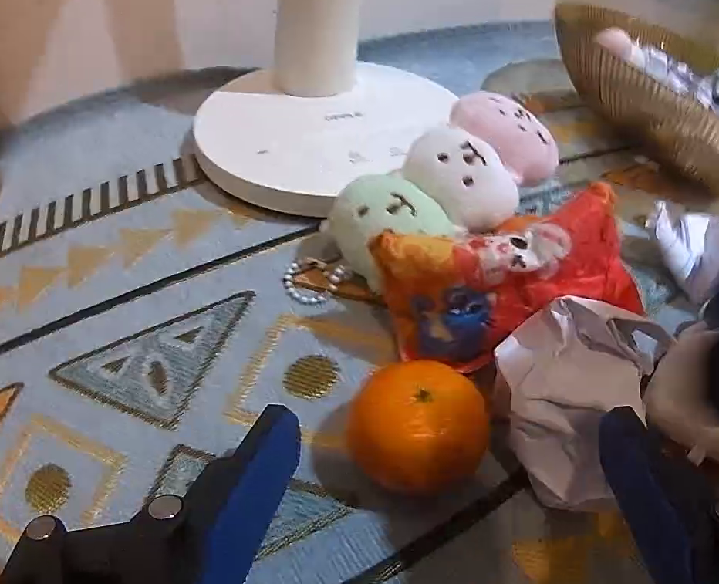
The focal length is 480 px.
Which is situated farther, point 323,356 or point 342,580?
point 323,356

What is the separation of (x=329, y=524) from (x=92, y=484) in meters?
0.079

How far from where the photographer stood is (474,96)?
0.682ft

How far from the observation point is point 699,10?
0.461 meters

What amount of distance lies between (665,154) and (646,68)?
0.066 metres

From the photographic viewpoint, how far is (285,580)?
0.379 feet

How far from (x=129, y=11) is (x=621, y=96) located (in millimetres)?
324

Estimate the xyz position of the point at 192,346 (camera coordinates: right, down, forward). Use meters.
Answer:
(-0.062, 0.020, 0.168)

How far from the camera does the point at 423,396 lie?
0.406ft

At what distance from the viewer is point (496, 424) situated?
0.152 meters

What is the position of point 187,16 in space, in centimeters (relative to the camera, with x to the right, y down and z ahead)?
(-12.3, -17.9, 26.5)

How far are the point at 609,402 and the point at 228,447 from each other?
0.118m

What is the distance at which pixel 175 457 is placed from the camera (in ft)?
0.455

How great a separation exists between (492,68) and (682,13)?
1.220 feet

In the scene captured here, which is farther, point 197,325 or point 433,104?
point 433,104

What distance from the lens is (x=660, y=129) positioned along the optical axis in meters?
0.241

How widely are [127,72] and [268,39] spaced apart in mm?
103

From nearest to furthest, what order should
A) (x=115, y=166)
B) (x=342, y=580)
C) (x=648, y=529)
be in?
(x=648, y=529), (x=342, y=580), (x=115, y=166)

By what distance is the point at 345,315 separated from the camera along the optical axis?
0.597 feet

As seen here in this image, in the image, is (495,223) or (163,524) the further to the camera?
(495,223)

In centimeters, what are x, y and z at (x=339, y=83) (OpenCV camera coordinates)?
(-1.5, -12.5, 26.7)

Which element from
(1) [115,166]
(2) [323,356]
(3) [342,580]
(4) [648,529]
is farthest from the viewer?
(1) [115,166]

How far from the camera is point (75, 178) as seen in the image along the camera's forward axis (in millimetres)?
233
